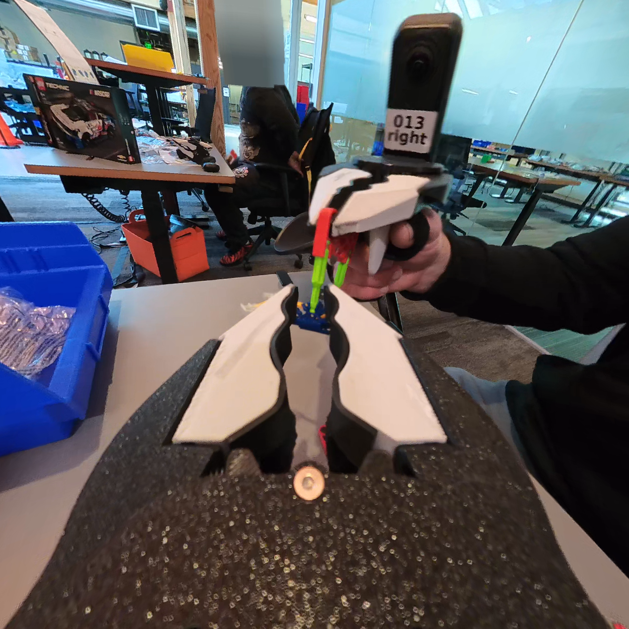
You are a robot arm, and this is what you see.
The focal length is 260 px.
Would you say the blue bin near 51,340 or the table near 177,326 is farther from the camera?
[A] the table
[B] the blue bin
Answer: [A] the table
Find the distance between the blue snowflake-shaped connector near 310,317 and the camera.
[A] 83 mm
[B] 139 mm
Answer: [B] 139 mm
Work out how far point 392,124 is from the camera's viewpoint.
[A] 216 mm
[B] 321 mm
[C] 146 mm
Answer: [A] 216 mm
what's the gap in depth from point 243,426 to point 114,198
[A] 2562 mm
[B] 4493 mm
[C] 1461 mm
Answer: [A] 2562 mm
